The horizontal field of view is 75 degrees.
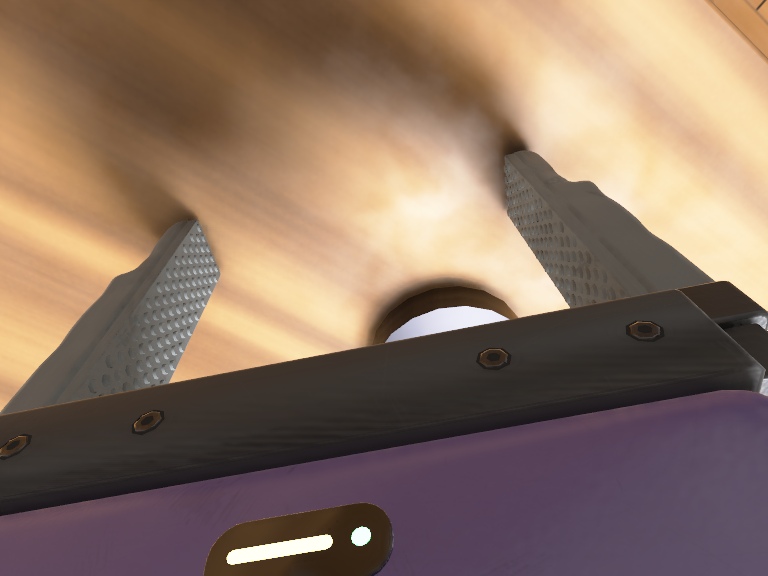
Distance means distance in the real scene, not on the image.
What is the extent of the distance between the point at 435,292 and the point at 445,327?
1.6 cm

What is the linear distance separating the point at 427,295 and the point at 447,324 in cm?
1.5

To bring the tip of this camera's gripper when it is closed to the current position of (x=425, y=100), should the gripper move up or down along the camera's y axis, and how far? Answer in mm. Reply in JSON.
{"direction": "up", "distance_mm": 36}

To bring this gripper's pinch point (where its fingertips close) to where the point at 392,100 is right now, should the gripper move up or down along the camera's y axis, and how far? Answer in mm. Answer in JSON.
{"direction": "up", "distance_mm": 36}

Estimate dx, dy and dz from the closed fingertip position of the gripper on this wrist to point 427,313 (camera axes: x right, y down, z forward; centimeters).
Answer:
(2.7, 3.6, 0.8)

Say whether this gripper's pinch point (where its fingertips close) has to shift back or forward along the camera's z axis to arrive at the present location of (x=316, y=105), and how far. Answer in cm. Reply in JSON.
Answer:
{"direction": "back", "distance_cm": 1.8}

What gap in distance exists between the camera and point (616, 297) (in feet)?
0.324

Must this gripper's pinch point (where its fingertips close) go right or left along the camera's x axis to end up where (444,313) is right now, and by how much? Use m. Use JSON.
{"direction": "right", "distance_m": 0.034}

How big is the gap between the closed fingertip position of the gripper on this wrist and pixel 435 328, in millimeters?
53

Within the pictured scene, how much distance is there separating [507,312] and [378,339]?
5.3 centimetres

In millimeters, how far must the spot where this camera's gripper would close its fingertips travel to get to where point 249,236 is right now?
41

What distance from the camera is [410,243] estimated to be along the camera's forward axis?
0.193 metres

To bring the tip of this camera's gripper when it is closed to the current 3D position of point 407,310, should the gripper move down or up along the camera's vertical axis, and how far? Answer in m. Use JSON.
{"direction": "down", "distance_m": 0.035}

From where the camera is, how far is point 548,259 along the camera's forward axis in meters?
0.144

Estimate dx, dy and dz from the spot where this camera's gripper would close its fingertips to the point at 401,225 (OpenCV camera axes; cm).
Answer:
(1.7, 0.2, 0.5)

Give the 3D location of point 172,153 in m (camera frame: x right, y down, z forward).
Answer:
(-0.072, -0.046, 0.171)

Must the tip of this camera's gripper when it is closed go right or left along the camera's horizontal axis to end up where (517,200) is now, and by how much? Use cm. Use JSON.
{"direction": "right", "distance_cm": 5.5}

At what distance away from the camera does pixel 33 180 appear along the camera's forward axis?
17.3 centimetres

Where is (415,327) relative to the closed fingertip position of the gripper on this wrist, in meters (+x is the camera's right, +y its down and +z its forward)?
(0.023, 0.041, 0.010)

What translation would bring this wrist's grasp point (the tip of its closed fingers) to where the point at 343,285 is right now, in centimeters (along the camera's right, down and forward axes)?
(-0.6, 2.5, 1.7)
